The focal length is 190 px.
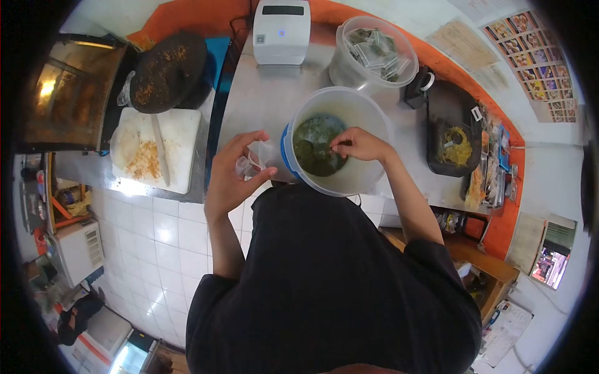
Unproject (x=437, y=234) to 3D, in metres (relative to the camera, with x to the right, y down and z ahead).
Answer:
(0.285, 0.099, 0.331)

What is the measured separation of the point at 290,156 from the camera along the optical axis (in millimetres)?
410

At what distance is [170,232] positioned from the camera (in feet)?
4.48

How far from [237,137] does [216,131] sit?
37.5cm

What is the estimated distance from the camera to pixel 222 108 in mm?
572

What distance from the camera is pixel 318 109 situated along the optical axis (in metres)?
0.61

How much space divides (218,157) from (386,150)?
33.4 cm

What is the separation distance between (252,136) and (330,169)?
0.40 m

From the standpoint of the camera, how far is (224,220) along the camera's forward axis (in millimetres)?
319

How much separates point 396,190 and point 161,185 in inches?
29.24

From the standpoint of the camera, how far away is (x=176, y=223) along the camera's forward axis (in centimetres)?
138.5

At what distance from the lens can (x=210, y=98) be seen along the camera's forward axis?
0.56 metres

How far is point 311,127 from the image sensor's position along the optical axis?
614 millimetres

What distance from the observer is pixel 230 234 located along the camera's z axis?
0.35 meters

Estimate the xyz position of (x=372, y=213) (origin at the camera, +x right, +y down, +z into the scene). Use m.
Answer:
(0.586, 0.220, 1.595)

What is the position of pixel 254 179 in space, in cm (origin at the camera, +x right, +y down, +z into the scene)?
(-8.2, -1.4, 30.1)

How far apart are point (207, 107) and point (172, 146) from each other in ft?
0.61
